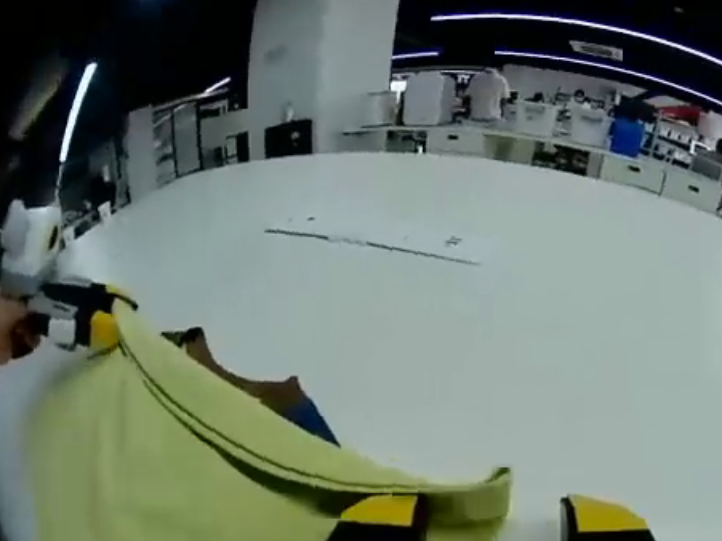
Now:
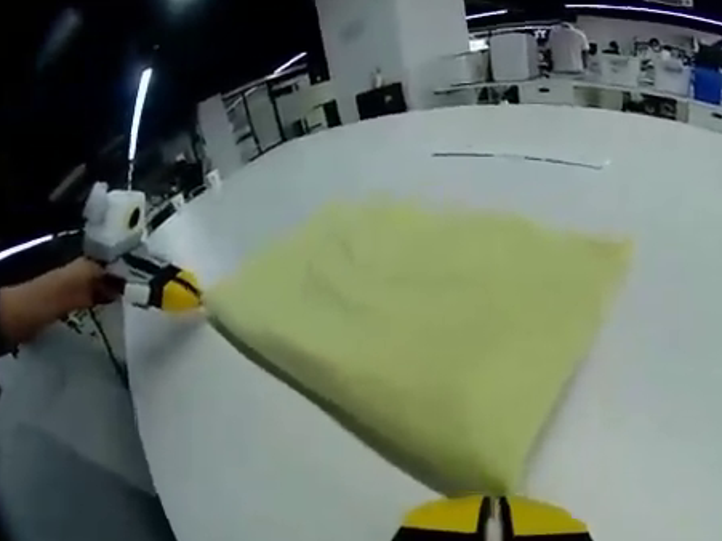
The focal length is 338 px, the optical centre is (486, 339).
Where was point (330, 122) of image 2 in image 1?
[239, 155]
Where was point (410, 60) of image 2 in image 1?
[325, 96]
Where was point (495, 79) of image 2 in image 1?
[405, 123]
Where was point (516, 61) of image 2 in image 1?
[429, 106]
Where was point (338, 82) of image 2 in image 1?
[253, 112]
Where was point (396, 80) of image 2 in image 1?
[307, 116]
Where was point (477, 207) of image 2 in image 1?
[249, 362]
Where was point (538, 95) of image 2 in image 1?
[446, 142]
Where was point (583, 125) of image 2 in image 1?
[474, 184]
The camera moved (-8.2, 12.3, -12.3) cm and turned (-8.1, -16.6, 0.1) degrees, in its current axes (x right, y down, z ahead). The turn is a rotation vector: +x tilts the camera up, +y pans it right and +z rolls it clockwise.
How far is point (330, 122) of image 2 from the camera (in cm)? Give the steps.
Match in image 1: (239, 155)
Lens distortion: too large to triangulate
Estimated depth: about 258.8 cm
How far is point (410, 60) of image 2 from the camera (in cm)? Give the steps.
Match in image 1: (325, 96)
Lens distortion: too large to triangulate
Estimated depth: about 194.6 cm
